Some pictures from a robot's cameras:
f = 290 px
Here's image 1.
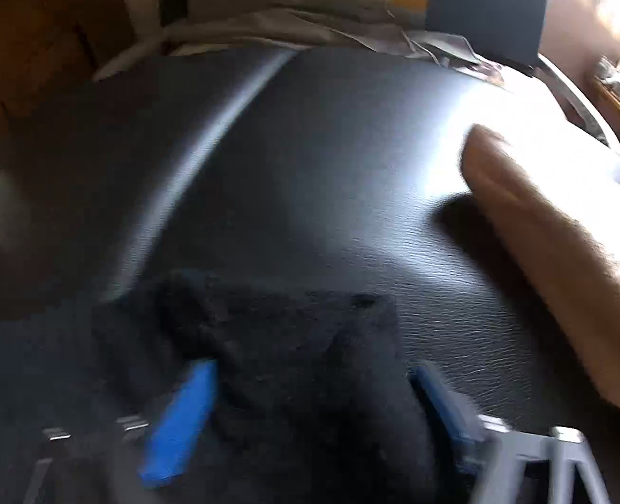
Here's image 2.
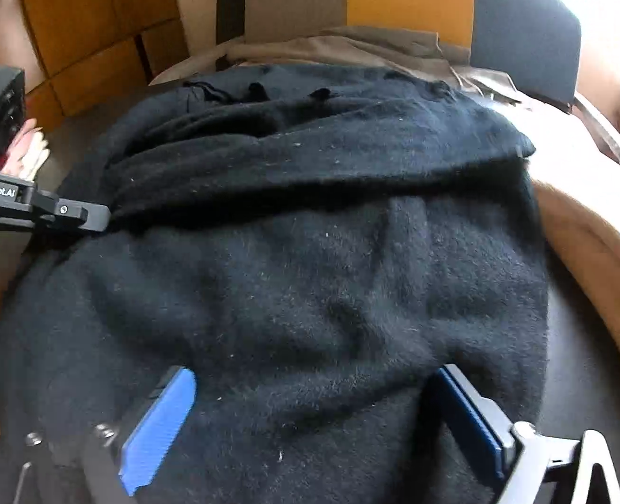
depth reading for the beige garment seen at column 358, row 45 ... 62.7 cm
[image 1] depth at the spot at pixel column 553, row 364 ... 10.9 cm
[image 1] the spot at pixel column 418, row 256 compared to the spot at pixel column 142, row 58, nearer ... The spot at pixel column 418, row 256
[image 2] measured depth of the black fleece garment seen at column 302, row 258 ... 13.9 cm
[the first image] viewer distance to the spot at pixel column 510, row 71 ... 49.0 cm
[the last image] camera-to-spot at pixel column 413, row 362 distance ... 10.4 cm
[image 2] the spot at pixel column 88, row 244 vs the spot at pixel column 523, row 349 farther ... The spot at pixel column 88, row 244
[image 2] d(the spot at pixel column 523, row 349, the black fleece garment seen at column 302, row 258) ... 11.5 cm
